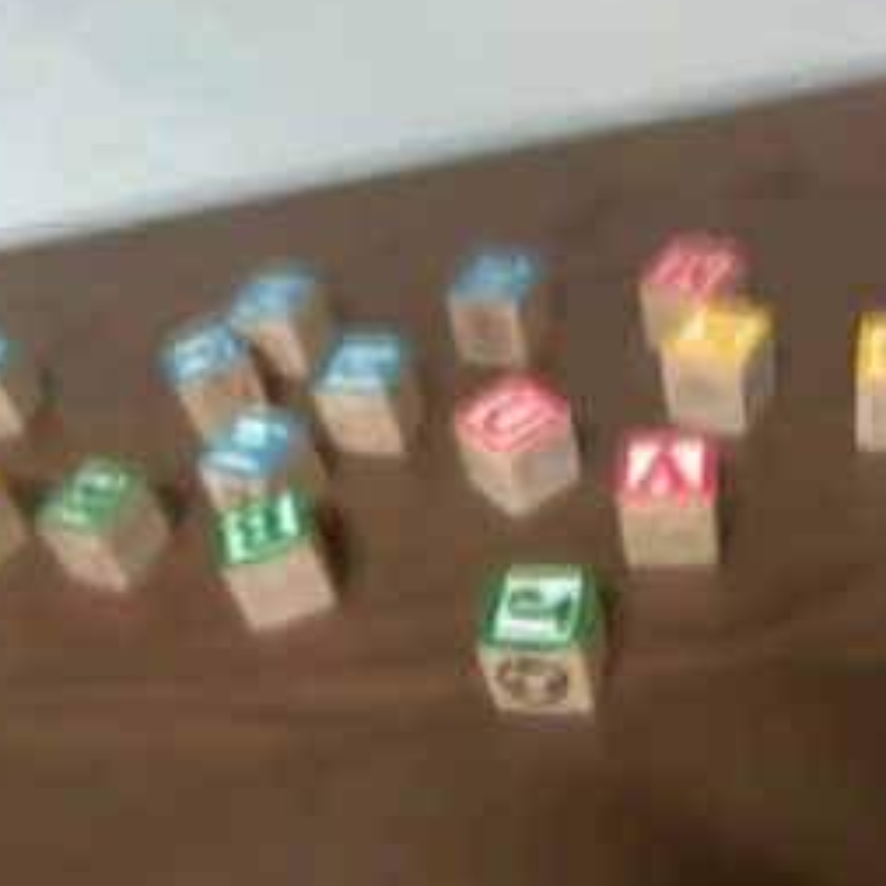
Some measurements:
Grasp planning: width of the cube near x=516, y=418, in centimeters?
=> The cube near x=516, y=418: about 4 cm.
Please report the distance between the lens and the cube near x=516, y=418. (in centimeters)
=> The camera is 38 cm from the cube near x=516, y=418.
